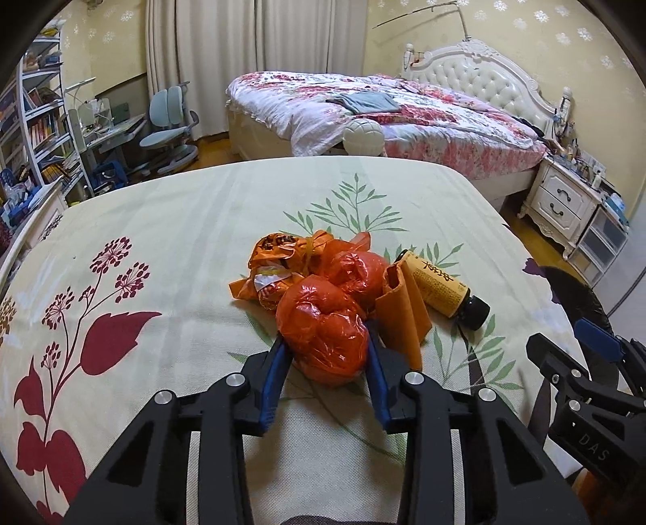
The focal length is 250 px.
- How much farther from the viewer is the blue chair at (169, 125) than the floral tablecloth at (169, 225)?
a. 0.435 metres
b. 1.432 metres
c. 0.789 metres
- b. 1.432 metres
- How much farther from the viewer is the floral quilt at (383, 117) than the orange wrapper at (278, 259)?
a. 0.222 metres
b. 0.404 metres
- b. 0.404 metres
- How much farther from the viewer is the yellow-labelled dark bottle at (444, 288) than the crumpled red plastic bag at (323, 327)?
a. 0.040 metres
b. 0.024 metres
c. 0.014 metres
- a. 0.040 metres
